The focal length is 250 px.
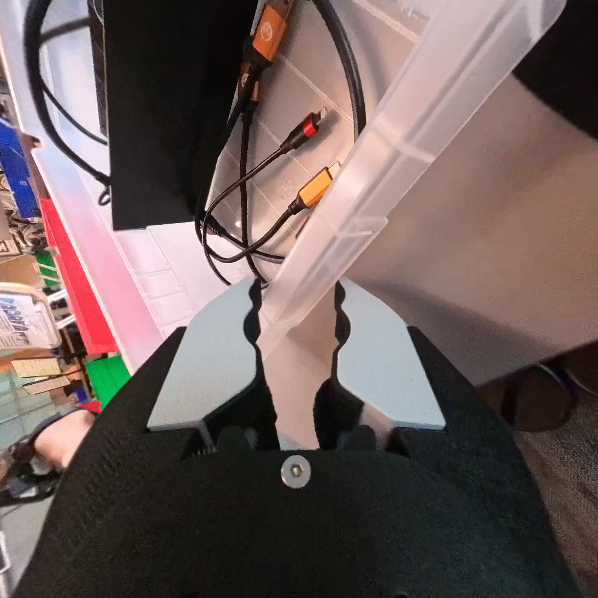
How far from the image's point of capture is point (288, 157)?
0.157 meters

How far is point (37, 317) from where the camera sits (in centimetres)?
67.4

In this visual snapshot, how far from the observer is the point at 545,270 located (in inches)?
3.56

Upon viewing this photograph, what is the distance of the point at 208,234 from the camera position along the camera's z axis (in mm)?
231

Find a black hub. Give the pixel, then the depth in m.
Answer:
(168, 113), 0.140 m

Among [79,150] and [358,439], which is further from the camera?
[79,150]

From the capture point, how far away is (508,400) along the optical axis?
13.4 centimetres

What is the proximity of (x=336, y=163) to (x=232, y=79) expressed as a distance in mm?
83

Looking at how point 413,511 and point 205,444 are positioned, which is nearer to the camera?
point 413,511

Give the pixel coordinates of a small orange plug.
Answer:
(315, 192)

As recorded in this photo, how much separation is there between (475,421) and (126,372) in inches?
44.37

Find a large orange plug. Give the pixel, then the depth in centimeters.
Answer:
[268, 29], 12.8 centimeters

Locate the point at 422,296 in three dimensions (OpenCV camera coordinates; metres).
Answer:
(0.060, -0.001, 0.123)

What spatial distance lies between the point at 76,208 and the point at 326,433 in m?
0.281

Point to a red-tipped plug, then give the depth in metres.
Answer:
[307, 127], 0.132 metres

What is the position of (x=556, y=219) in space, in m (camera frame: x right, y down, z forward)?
(0.088, -0.027, 0.086)

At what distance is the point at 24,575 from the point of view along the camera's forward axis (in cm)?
4.1

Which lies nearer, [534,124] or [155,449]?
[155,449]

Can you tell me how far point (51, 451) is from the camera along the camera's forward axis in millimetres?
405

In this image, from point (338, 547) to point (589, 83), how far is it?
123 millimetres

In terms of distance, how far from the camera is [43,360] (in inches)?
95.32

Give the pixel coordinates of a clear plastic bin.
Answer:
[388, 155]
